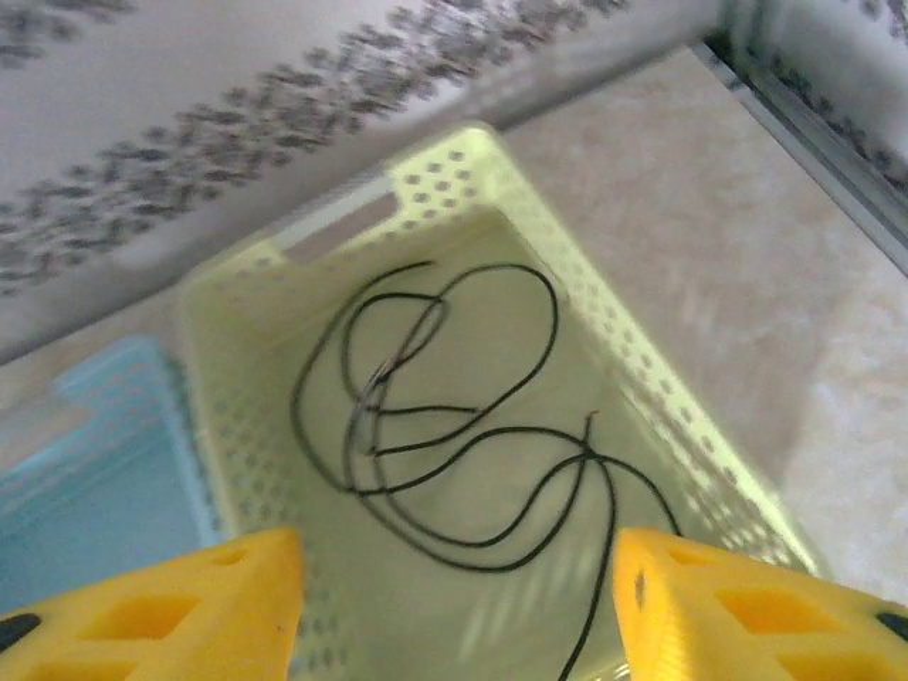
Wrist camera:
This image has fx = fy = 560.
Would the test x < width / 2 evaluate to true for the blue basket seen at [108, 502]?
yes
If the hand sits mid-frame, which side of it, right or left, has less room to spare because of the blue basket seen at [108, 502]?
left
